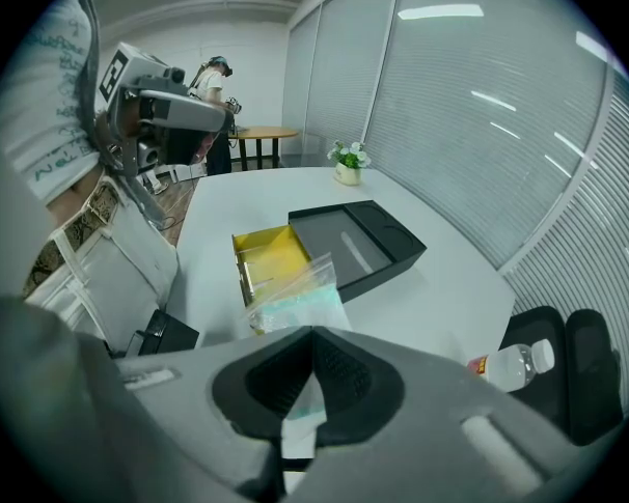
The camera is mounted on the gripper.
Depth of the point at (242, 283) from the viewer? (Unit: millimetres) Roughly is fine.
229 millimeters
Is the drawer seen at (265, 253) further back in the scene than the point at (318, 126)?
no
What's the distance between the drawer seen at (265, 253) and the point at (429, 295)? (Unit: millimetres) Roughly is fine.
400 millimeters
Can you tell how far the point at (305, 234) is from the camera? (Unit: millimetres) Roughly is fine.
312 millimeters
